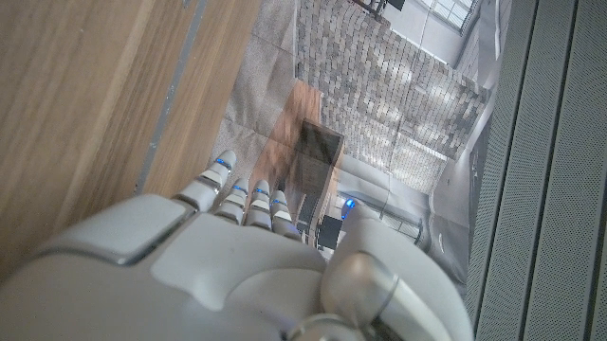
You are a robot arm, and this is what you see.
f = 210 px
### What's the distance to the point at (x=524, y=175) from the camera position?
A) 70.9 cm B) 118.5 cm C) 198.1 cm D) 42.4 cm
B

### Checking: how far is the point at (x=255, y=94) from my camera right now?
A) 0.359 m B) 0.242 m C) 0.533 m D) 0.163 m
C

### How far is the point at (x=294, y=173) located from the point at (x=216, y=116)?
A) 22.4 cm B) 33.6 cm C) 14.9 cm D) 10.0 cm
A

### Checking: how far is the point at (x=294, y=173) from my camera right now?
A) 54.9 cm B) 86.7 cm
A

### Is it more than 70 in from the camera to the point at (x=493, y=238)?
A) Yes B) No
B

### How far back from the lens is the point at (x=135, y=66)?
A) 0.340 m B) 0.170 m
B

